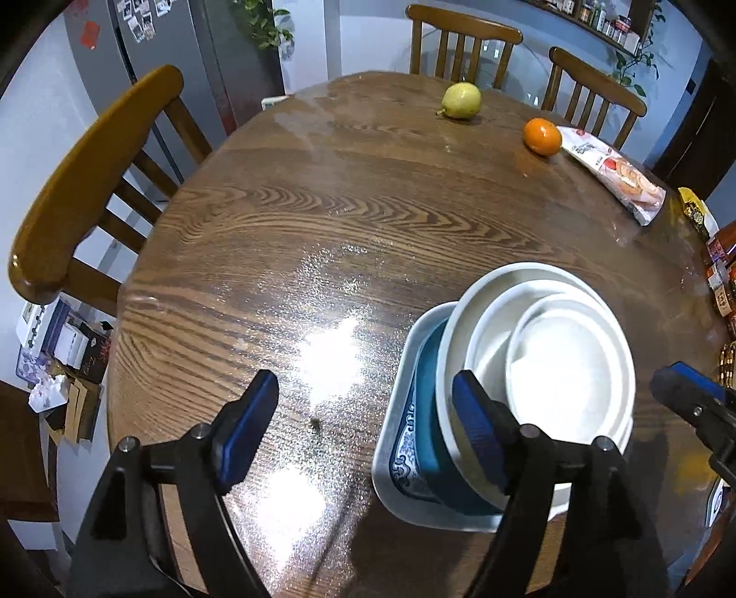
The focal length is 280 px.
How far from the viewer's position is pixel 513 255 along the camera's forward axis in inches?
9.28

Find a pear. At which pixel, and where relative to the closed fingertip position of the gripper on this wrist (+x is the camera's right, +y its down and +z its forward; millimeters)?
[461,100], offset (128, -313, 175)

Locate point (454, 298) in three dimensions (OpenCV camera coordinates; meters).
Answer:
(0.067, -0.002, 0.215)

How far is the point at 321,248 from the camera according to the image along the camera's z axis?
0.23 meters

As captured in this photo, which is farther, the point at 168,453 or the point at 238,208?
the point at 238,208

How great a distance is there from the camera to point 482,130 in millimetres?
334

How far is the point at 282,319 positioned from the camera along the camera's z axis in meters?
0.20

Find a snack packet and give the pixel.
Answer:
[617, 177]

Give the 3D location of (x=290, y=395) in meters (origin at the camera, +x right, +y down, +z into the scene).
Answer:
(-0.054, 0.065, 0.180)

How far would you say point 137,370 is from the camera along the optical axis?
7.03 inches

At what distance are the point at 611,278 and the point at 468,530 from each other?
0.947ft

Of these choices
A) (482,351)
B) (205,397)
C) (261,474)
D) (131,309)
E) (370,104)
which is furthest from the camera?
(370,104)

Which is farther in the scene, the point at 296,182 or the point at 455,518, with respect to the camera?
the point at 296,182

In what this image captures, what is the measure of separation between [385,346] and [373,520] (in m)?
0.12

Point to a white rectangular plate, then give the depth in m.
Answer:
(396, 460), 0.156 m

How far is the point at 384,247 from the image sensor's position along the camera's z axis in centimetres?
23.4

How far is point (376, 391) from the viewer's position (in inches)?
7.20

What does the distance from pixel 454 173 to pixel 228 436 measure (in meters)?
0.31

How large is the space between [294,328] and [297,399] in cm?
5.2

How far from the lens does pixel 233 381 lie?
0.597 feet
